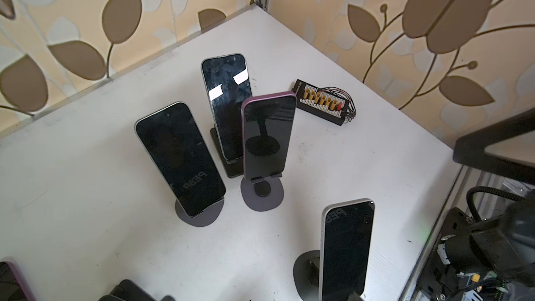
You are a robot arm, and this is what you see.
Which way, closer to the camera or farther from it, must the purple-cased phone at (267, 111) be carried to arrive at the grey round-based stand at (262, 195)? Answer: farther
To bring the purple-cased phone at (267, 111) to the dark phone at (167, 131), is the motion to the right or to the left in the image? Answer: left
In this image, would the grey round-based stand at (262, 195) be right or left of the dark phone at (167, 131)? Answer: right
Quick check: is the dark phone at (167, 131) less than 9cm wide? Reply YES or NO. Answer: YES
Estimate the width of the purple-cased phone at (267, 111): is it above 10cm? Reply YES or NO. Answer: NO
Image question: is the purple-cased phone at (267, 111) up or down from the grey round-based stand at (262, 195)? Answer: up
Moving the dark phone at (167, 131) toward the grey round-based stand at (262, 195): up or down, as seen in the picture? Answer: down
